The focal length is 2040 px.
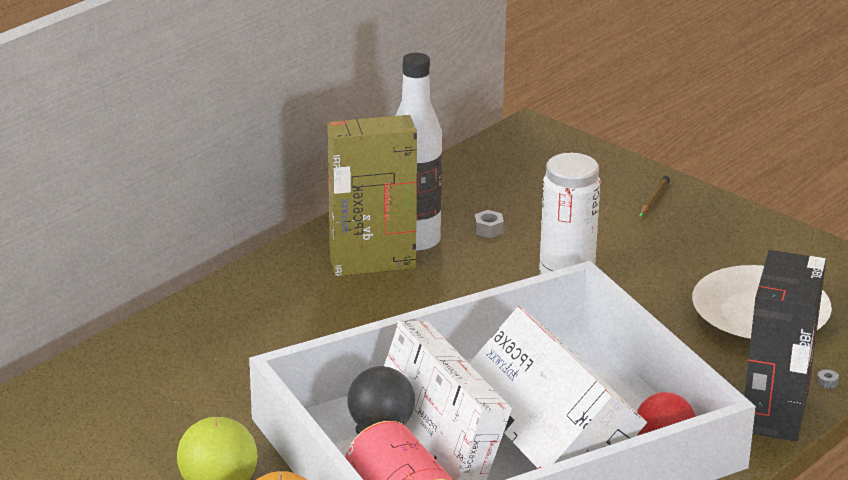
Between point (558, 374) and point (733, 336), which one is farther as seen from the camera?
point (733, 336)

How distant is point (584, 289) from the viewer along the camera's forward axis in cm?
219.7

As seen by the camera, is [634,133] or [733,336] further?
[634,133]

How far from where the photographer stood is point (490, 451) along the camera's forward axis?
1.95 m

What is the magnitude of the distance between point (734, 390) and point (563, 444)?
7.57 inches

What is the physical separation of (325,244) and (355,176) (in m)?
0.15

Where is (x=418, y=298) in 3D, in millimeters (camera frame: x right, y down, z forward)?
(-6, 65, 2269)

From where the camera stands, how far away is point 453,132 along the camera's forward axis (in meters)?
2.65

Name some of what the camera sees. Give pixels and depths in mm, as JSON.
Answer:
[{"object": "nut", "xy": [489, 224], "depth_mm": 2374}, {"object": "jar", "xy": [569, 212], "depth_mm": 2214}]

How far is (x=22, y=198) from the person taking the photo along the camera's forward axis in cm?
211.6

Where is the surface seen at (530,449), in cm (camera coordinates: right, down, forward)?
(10.1, 19.9, 194.4)

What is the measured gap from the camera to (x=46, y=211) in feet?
7.05

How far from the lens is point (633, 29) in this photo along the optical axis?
4.40 metres

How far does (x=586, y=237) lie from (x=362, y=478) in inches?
18.08

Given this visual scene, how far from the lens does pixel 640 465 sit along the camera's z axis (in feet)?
6.34

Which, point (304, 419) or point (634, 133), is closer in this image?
point (304, 419)

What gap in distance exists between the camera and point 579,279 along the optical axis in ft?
7.17

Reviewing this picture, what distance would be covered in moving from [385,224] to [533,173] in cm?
29.8
